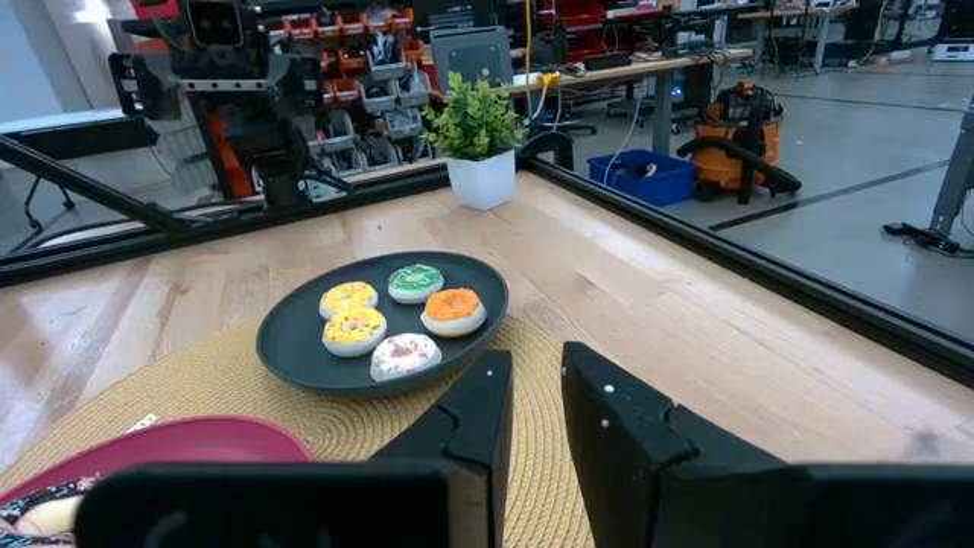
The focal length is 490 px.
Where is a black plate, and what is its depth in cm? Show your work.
Location: (292, 352)
Endpoints: (261, 356), (508, 294)
Span in the image = sqrt((508 - 261)^2 + (356 - 294)^2) = 255 px
Real span ≈ 18.8 cm
Depth = focal length * real span / span in the image = 490 * 18.8 / 255 = 36.1 cm
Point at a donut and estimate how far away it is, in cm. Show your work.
Location: (407, 352)
Endpoints: (372, 364), (436, 345)
Span in the image = sqrt((436 - 372)^2 + (364 - 345)^2) = 67 px
Real span ≈ 4.5 cm
Depth = focal length * real span / span in the image = 490 * 4.5 / 67 = 32.9 cm
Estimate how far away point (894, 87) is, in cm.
478.2
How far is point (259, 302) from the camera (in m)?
0.474
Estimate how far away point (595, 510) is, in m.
0.084
